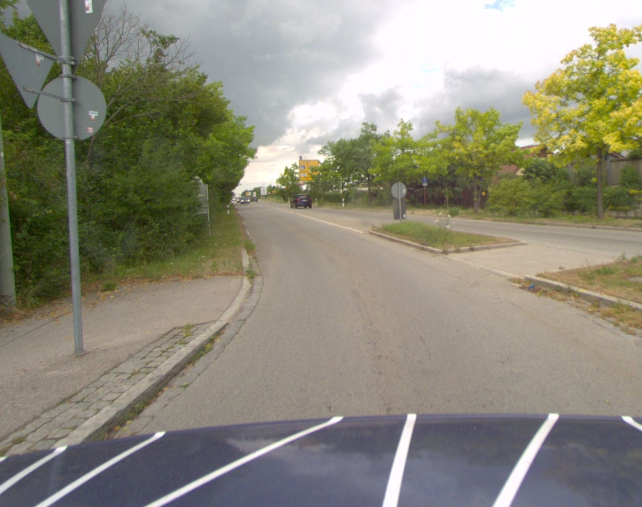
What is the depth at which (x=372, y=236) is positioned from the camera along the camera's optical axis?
14.4 metres

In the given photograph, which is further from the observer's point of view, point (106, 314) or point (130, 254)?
point (130, 254)

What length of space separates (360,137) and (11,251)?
1377 inches

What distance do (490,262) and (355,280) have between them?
2919 mm

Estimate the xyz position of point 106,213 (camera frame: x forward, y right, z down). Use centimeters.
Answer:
(995, -428, -91)

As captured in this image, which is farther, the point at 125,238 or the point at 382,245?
the point at 382,245

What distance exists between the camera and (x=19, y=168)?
7.48 metres

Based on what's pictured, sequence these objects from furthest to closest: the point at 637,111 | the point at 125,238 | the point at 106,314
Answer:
the point at 637,111, the point at 125,238, the point at 106,314

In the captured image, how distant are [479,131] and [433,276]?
50.1ft

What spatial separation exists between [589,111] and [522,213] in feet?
16.9

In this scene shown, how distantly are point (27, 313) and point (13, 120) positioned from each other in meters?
3.65

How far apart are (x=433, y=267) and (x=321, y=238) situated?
7519mm

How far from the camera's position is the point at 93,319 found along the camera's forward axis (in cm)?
665

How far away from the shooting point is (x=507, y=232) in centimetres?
1339

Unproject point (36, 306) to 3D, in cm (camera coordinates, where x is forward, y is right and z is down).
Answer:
(711, -385, 68)

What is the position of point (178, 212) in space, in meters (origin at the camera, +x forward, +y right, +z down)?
(10.30, -3.01, -0.97)

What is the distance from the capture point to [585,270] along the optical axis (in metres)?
6.89

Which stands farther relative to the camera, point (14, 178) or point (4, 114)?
point (14, 178)

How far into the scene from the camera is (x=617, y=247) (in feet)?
29.6

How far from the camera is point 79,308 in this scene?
7.40m

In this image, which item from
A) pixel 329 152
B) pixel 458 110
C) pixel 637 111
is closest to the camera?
pixel 637 111

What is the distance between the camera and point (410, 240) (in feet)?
40.0

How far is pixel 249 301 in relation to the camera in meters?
7.20
